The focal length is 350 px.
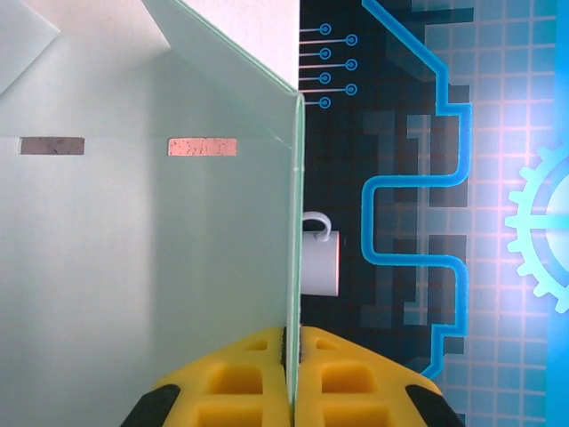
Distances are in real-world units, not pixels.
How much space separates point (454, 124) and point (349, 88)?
161mm

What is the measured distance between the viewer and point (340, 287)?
0.53 metres

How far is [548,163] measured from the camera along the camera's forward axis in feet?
1.58

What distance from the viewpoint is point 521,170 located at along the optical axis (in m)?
0.49

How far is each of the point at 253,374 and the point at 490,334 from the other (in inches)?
21.35

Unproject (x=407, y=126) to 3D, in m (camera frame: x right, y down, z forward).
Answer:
(0.178, -0.132, 0.508)

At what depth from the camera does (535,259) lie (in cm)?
48.8

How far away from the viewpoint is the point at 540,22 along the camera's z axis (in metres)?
0.48

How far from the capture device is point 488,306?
0.50 meters

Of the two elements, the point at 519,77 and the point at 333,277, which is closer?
the point at 333,277

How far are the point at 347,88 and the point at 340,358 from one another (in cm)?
50.4

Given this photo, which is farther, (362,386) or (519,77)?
(519,77)

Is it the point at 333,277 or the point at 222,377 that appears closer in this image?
the point at 222,377

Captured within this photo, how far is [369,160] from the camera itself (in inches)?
20.35

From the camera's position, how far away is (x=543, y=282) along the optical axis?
48.8 cm

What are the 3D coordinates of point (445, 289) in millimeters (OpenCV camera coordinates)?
(234, 106, 506)

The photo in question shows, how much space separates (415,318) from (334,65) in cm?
39.7

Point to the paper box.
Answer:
(133, 267)
